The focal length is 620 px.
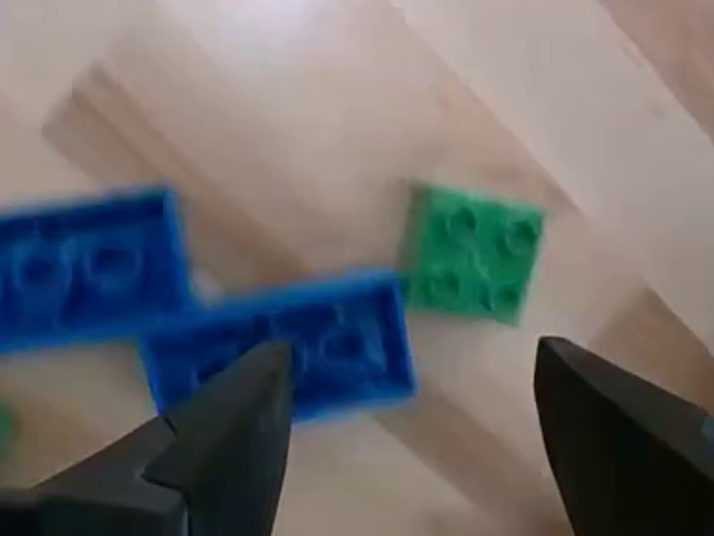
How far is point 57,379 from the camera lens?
172 millimetres

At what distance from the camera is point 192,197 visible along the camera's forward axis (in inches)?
6.64

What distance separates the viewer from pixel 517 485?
209 mm

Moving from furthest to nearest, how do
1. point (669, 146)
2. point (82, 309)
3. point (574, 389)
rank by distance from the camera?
point (669, 146) → point (82, 309) → point (574, 389)

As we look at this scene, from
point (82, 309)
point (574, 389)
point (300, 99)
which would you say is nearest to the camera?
point (574, 389)

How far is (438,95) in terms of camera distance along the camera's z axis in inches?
6.90

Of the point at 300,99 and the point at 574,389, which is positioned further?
the point at 300,99

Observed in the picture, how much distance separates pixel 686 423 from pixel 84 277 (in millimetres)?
127

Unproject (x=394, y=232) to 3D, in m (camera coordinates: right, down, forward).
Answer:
(0.011, -0.011, 0.181)

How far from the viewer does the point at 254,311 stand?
15.2 centimetres

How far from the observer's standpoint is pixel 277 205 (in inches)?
6.82

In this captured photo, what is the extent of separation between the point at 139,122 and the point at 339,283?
2.69 inches

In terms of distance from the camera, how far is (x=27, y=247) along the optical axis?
141mm

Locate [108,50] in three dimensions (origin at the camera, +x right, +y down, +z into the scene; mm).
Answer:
(-64, -56, 157)

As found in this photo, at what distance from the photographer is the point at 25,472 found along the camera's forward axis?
0.175 m

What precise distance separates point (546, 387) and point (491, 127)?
4.02 inches

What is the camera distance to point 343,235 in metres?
0.179

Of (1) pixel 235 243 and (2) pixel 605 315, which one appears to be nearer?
(1) pixel 235 243

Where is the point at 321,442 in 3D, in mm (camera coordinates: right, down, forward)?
(-11, 54, 192)

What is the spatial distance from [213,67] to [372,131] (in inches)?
1.83

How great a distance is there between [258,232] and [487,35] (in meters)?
0.086

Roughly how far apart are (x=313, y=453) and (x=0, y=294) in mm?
100
